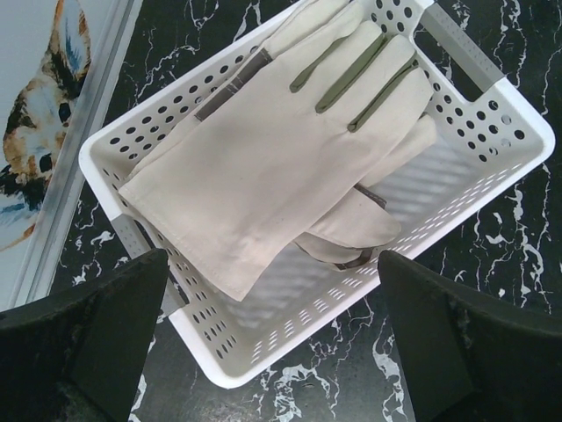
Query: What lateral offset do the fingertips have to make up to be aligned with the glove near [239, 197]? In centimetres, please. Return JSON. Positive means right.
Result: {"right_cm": -2.8}
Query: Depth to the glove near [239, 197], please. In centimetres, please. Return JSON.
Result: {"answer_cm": 27.4}
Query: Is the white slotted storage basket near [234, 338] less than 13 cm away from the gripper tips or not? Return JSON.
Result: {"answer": false}
